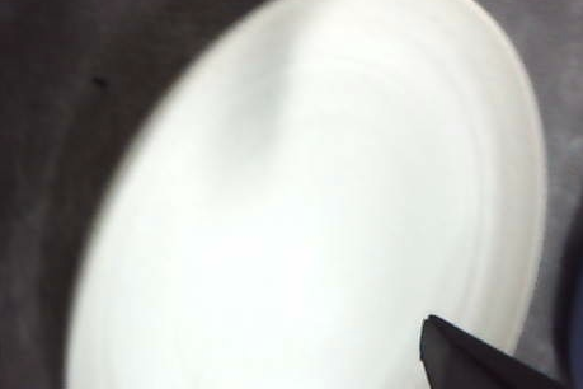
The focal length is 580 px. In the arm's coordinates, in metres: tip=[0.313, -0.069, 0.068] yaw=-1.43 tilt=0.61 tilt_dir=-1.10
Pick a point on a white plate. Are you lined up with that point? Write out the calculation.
White plate: pixel (333, 183)
Going straight down, the gripper lands at: (122, 278)
Error right in the picture ≈ 0.084 m
Error up in the picture ≈ 0.019 m
Picture right, in the arm's axes = (cos(yaw), sin(yaw)) = (cos(-1.43), sin(-1.43)) = (0.140, -0.990)
Picture up, in the arm's axes = (-sin(yaw), cos(yaw)) = (0.990, 0.140)
Move = error right × picture right + error up × picture up = 0.084 × (0.140, -0.990) + 0.019 × (0.990, 0.140) = (0.031, -0.081) m
New position = tip + move = (0.313, -0.069) + (0.031, -0.081) = (0.344, -0.150) m
Length of the move = √(0.031² + (-0.081)²) = 0.087 m
Lined up (within 0.02 m)? 0.087 ≥ 0.02, so no
